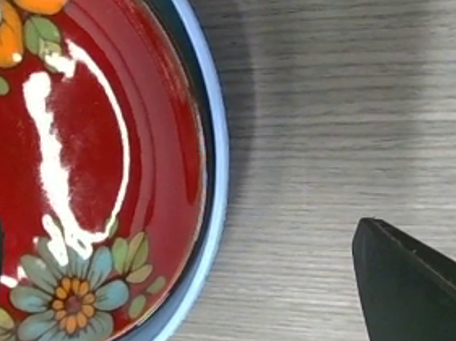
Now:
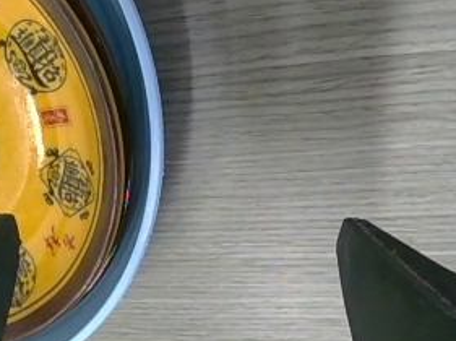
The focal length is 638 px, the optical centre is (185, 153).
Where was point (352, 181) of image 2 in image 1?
hidden
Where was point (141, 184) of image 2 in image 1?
[203, 226]
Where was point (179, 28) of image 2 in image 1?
[247, 79]
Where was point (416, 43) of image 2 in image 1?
out of view
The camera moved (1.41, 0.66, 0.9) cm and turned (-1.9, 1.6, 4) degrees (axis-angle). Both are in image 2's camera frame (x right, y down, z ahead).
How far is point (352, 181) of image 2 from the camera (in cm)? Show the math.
In image 1: hidden, so can't triangulate
Depth by eye ≈ 19.6 cm
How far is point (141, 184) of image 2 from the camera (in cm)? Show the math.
In image 1: (203, 226)
Lens distortion: small
With the camera's turn undone = (203, 226) rotated by (1.9, -1.6, -4) degrees = (189, 204)
Parallax in x = 189 - 141 = 48 px
Pixels from centre = 189 - 185 = 4 px
Depth = (focal length * move right - pixels from centre * move ahead) / parallax = (638 * 1.41 - 4 * 0.9) / 48 = (899.58 - 3.6) / 48 = 895.98 / 48 = 18.7 cm
